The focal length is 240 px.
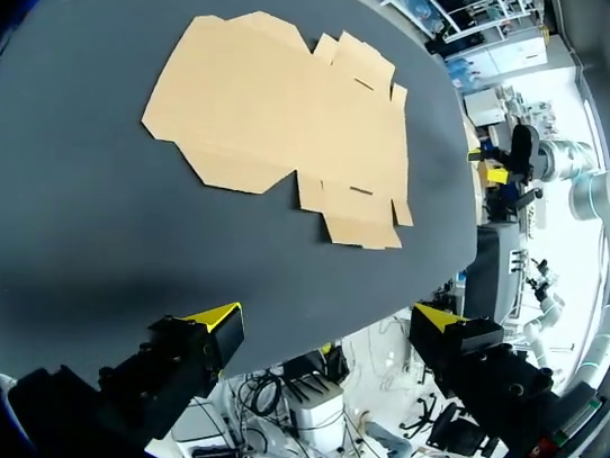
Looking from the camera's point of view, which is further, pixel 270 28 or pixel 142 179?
pixel 270 28

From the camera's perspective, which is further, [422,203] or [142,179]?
[422,203]

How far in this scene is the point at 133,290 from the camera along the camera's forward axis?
0.554ft

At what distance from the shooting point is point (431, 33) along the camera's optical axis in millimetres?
2062

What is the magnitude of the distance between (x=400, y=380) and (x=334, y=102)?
2.21m

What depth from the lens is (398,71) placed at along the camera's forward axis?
1.339ft

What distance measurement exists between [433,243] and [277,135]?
380 mm

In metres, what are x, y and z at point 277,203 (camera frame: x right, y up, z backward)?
(-0.030, 0.028, -0.252)

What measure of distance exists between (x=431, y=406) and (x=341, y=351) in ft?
6.94

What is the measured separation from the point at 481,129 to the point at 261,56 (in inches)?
165.00

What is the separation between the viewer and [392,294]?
14.15 inches

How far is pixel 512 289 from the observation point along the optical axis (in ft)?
4.20

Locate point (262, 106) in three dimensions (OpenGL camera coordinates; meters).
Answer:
(-0.050, 0.138, -0.241)

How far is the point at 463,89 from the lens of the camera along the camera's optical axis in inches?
101.88

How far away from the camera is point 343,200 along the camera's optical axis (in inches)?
11.92

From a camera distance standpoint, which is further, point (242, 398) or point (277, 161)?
point (242, 398)

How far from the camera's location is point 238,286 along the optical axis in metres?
0.23
